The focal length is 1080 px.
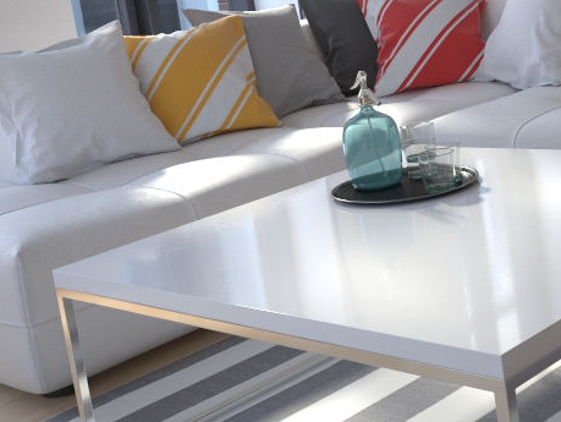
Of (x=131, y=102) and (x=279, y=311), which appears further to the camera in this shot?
(x=131, y=102)

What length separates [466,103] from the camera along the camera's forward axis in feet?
12.0

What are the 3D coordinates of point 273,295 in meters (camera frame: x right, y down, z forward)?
(-0.01, 0.13, 1.77)

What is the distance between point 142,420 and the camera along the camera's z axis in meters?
2.51

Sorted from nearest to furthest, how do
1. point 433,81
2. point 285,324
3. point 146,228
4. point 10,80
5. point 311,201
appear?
point 285,324 → point 311,201 → point 146,228 → point 10,80 → point 433,81

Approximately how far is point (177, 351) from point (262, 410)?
567 millimetres

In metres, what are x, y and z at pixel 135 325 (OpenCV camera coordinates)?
(-0.36, 0.28, 2.76)

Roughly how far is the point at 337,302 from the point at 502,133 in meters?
1.59

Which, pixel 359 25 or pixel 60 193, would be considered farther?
pixel 359 25

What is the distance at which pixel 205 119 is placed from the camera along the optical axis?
3600 millimetres

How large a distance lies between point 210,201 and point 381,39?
4.78 feet

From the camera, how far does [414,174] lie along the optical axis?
8.01ft

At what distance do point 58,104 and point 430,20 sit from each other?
1.46m

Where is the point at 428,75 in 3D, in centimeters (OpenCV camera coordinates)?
(55, -51, 400)

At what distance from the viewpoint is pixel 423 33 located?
4008 millimetres

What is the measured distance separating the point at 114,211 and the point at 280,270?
0.98 metres

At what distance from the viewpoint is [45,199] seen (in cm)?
307

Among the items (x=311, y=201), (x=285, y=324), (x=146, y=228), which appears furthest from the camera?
(x=146, y=228)

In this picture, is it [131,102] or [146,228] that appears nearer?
[146,228]

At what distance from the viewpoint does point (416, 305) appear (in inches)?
63.3

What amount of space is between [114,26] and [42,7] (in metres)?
1.05

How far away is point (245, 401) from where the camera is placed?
2.50 m

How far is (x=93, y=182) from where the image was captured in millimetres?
3264
